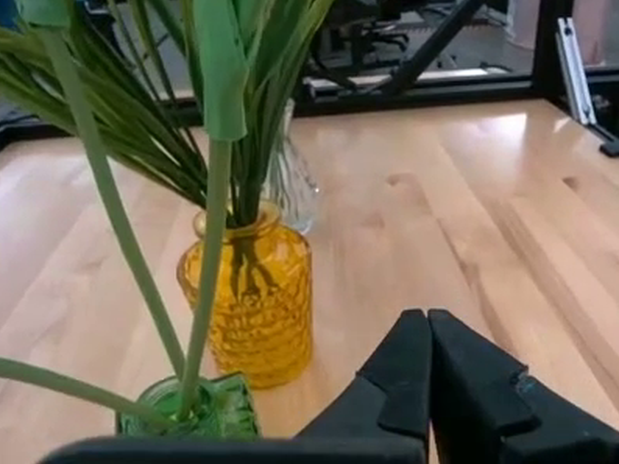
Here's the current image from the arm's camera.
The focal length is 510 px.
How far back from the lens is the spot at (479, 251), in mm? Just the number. 393
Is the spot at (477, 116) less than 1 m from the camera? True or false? true
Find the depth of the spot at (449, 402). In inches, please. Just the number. 3
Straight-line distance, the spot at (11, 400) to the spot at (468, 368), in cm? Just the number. 33
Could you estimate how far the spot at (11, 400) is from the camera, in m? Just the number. 0.32
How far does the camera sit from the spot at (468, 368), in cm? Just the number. 7
